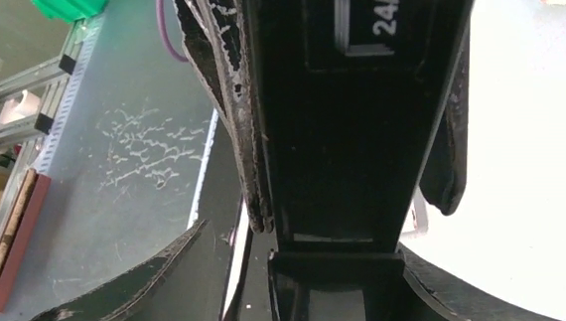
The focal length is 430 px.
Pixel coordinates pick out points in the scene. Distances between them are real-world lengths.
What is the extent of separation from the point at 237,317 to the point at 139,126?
1.050 feet

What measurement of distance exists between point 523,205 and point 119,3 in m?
0.755

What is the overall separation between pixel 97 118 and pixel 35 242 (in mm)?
201

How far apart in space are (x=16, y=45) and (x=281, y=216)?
187.0 centimetres

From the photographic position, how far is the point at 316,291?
10.1cm

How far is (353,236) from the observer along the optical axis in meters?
0.092

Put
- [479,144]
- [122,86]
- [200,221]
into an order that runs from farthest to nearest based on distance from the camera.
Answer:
[122,86] → [200,221] → [479,144]

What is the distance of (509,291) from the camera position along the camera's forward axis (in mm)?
276

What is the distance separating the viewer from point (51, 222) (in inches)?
23.92

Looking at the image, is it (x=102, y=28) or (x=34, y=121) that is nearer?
(x=34, y=121)

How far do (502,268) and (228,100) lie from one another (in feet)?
0.873

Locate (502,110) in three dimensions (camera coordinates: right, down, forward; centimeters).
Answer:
(17.2, -3.9, 33.2)

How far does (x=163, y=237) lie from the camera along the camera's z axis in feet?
1.540

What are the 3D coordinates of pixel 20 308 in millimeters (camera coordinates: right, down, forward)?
(-348, 196, 560)

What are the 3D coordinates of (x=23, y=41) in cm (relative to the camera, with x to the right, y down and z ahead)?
(-95.1, -43.5, 159.8)

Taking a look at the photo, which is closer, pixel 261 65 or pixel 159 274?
pixel 261 65

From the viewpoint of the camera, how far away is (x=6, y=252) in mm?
582

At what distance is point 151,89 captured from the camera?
0.612 m

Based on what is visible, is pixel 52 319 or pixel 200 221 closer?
pixel 52 319

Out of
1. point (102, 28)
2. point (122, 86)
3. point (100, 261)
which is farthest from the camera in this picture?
point (102, 28)

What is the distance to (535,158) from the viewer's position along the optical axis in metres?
0.304

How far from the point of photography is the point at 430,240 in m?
0.319

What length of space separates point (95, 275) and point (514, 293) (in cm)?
44.4
